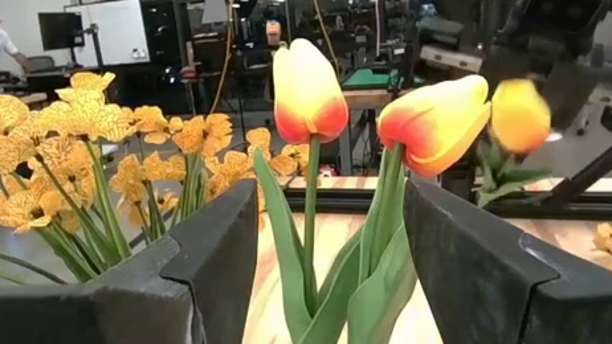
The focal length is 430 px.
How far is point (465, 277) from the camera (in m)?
0.076
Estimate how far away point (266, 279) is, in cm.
59.5
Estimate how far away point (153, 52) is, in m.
5.187
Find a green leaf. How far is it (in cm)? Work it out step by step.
Location: (380, 299)
Edge pixels: (361, 284), (405, 306)
Span in pixels = sqrt((405 - 361)^2 + (306 - 284)^2) = 49 px
True span: about 2.0 cm
Distance from the camera = focal length * true span / span in pixels = 430 * 2.0 / 49 = 17.6 cm
